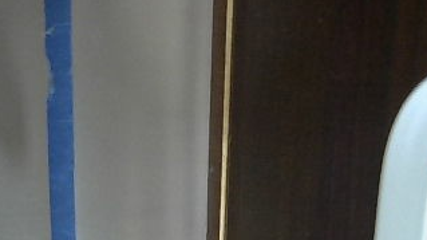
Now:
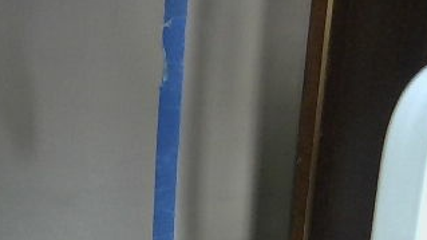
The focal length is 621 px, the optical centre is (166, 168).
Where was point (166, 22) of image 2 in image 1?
[48, 30]
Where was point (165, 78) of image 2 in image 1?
[52, 90]
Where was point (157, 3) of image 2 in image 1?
[36, 9]
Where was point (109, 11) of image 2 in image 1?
out of view
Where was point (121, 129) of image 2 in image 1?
[6, 149]
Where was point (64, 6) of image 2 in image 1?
out of view
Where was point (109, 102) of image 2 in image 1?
out of view
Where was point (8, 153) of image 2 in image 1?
out of view
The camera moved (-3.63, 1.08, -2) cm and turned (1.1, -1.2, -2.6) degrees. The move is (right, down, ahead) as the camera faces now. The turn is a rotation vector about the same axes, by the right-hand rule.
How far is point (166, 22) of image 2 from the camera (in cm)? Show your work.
Match in image 1: (48, 30)
Lens distortion: small
With the camera's turn undone = (48, 30) rotated by (-1.1, 1.2, 2.6) degrees = (68, 38)
Shift in x = 68 - 166 = -98 px
Pixels from centre = 68 - 166 = -98 px
Depth = (focal length * move right - pixels from centre * move ahead) / shift = (621 * (-3.63) - (-98) * (-2)) / (-98) = (-2254.23 - 196) / (-98) = -2450.23 / (-98) = 25.0 cm
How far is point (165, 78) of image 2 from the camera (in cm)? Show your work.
Match in image 1: (52, 90)
Lens distortion: small
With the camera's turn undone = (52, 90) rotated by (-1.1, 1.2, 2.6) degrees = (69, 98)
Shift in x = 69 - 165 = -96 px
Pixels from centre = 69 - 166 = -97 px
Depth = (focal length * move right - pixels from centre * move ahead) / shift = (621 * (-3.63) - (-97) * (-2)) / (-96) = (-2254.23 - 194) / (-96) = -2448.23 / (-96) = 25.5 cm
